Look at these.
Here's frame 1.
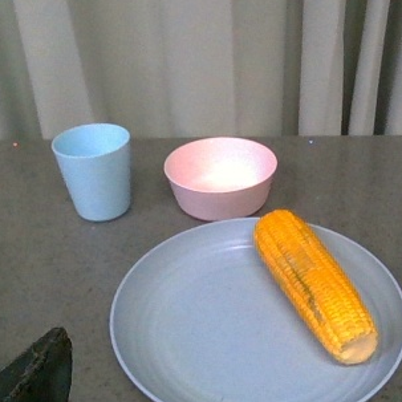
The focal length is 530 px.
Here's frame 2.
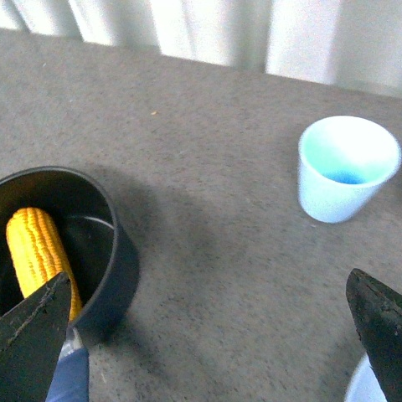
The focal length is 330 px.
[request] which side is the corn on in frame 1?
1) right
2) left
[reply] 1
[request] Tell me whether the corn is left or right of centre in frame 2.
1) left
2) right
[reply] 1
